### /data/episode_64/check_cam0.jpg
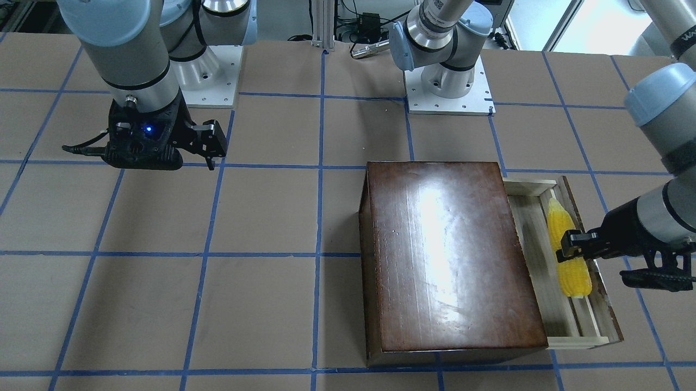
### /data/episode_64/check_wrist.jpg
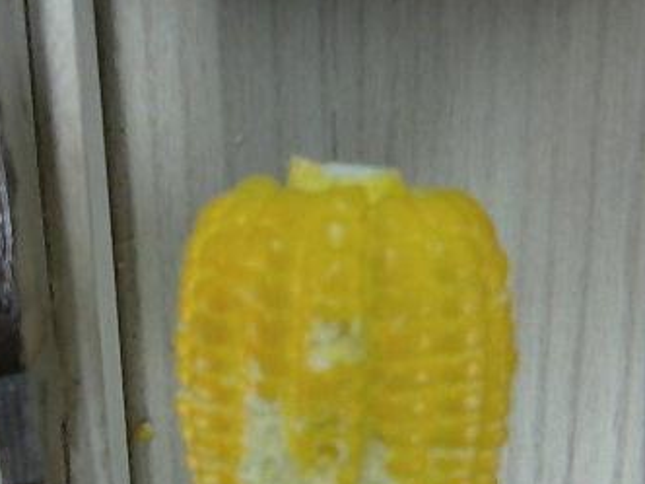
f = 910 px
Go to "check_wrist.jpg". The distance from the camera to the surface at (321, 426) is 11.4 centimeters.
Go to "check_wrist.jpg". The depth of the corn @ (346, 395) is 11.3 centimeters.
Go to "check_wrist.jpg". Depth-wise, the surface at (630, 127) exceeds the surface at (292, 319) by 9.7 centimeters.
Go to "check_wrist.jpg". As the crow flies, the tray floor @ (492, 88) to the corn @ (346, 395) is 11.1 centimeters.
